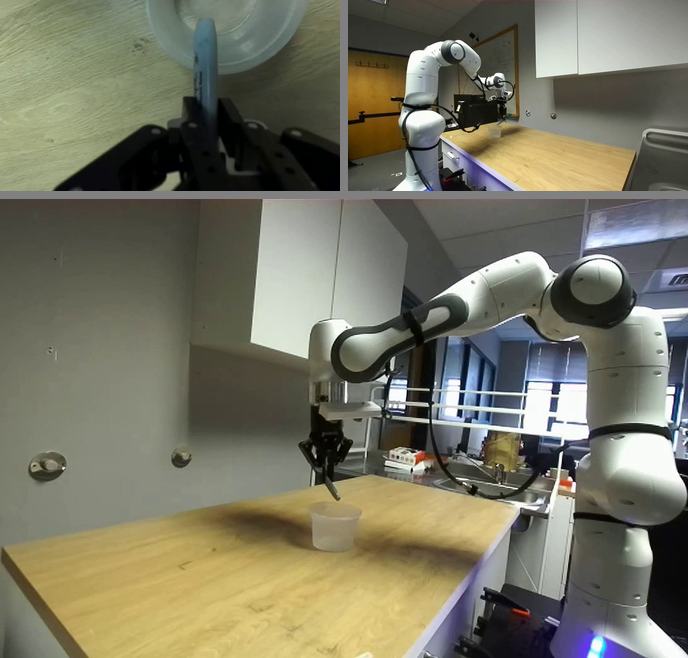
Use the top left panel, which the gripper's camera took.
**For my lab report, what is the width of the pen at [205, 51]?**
1.5cm

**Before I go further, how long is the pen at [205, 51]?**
6.6cm

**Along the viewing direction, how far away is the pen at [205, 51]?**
16.1cm

